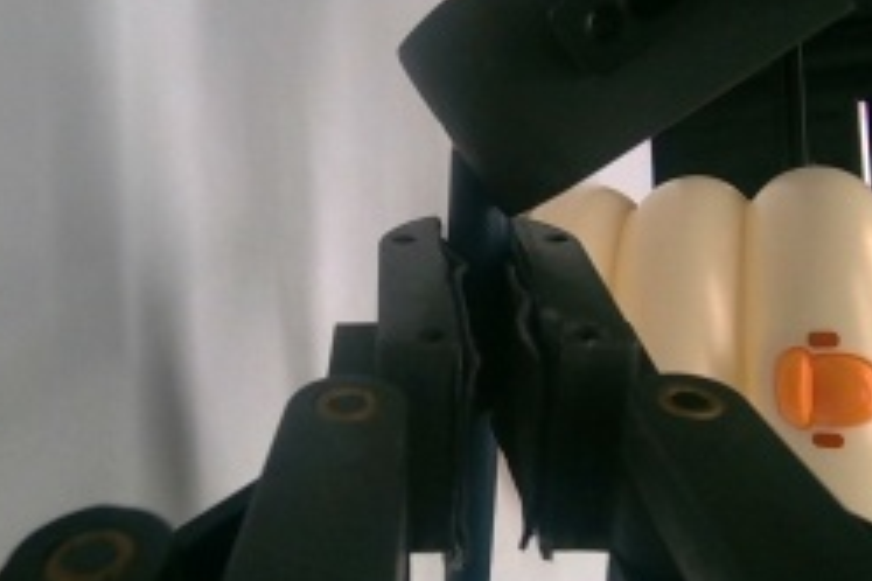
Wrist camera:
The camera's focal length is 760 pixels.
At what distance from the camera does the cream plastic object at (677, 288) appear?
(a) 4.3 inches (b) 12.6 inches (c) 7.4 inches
c
